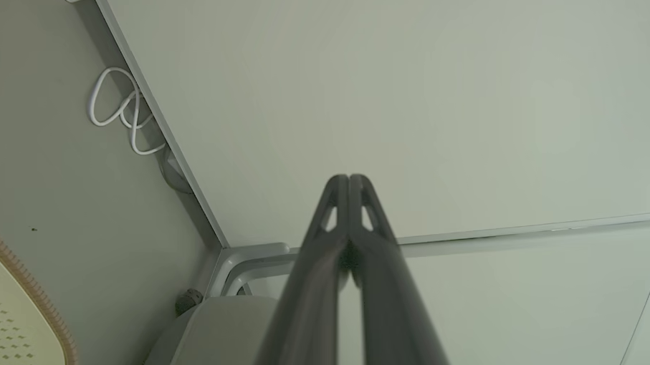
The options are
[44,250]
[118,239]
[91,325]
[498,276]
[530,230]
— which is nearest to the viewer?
[44,250]

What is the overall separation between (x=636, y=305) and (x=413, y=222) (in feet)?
2.436

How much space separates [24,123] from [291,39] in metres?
0.438

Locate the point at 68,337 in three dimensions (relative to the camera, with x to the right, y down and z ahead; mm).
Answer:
(-285, 173, 416)

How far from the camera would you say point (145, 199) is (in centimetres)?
80.3

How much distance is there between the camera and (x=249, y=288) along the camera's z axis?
1057 millimetres

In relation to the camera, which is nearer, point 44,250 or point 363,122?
point 44,250

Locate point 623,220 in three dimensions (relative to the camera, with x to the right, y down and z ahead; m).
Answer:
(0.729, 0.097, 0.783)

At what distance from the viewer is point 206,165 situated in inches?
32.59

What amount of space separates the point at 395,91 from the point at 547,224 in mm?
525

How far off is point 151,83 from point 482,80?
2.135ft

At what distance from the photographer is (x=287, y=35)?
0.627 m

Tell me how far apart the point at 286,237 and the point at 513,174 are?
1.906 ft

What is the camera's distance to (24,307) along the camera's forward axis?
0.398m

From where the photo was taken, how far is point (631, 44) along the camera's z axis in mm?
554

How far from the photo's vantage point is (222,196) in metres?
0.878

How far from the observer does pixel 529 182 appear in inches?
29.83

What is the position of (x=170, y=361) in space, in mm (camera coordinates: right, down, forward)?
(-269, 315, 652)

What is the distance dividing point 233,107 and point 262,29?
0.578 feet

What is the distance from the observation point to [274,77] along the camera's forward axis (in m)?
0.678

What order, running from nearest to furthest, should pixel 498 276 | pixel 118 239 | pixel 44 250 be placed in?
pixel 44 250, pixel 118 239, pixel 498 276

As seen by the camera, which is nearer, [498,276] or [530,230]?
[530,230]

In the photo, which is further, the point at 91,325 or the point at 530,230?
the point at 530,230
